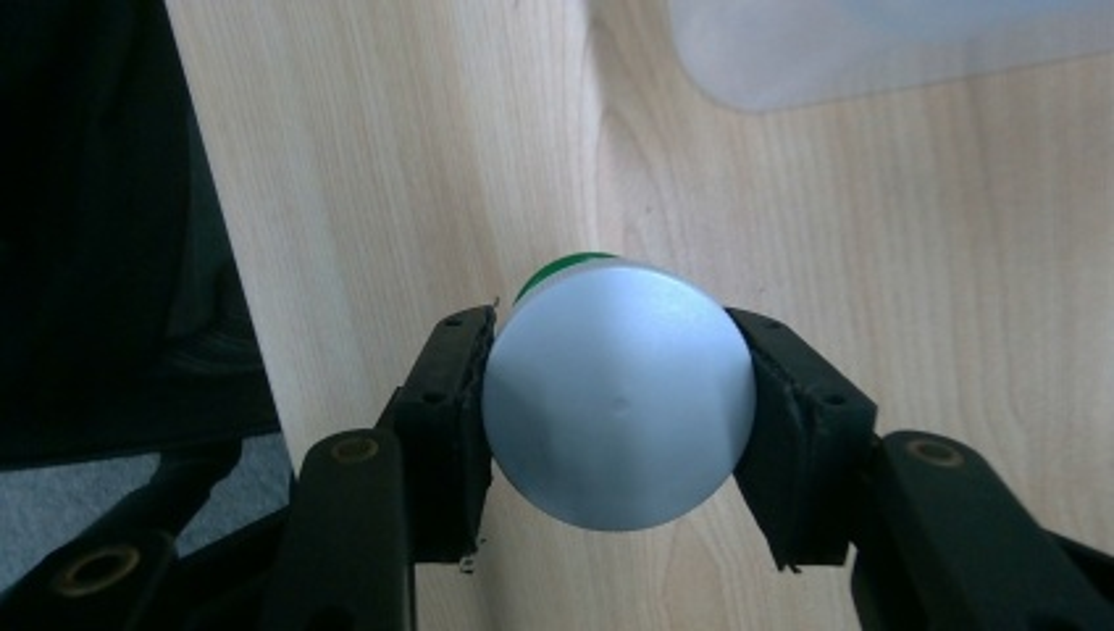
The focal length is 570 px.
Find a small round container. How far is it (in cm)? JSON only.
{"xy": [618, 395], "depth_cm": 8.2}
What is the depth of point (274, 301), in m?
0.196
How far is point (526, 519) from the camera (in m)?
0.209
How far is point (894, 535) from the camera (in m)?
0.061
